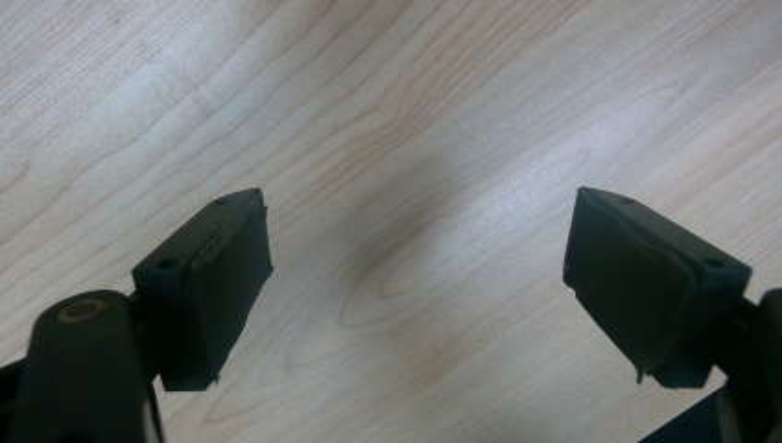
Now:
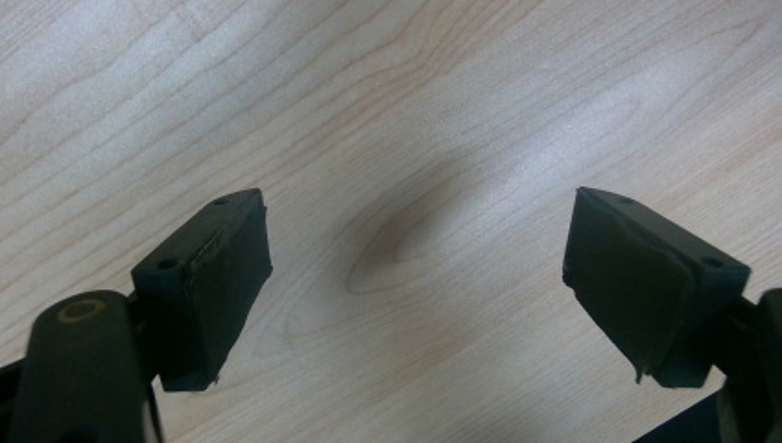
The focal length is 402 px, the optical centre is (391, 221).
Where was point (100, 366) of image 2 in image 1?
on the gripper
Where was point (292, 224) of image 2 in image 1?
[290, 267]
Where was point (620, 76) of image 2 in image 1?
[570, 131]
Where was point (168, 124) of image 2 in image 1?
[184, 186]
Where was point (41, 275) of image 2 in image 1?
hidden
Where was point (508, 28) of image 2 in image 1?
[469, 95]
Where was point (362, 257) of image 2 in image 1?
[352, 294]
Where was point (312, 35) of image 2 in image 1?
[303, 109]
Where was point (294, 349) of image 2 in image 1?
[294, 378]
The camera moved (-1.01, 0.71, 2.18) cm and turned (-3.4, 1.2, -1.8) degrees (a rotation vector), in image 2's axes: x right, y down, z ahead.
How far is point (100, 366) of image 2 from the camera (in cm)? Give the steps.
Match in image 1: it moves with the camera, so can't triangulate
Estimated depth: about 5.6 cm
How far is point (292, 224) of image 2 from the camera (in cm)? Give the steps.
Match in image 1: (290, 267)
Lens distortion: small
With the camera's turn undone = (290, 267) rotated by (3.4, -1.2, 1.8) degrees = (280, 240)
Shift in y = 240 - 224 = 16 px
Pixels from centre = 240 - 221 = 19 px
Depth = (focal length * move down - pixels from centre * move ahead) / shift = (402 * 0.71 - 19 * 2.18) / 16 = (285.42 - 41.42) / 16 = 244 / 16 = 15.2 cm
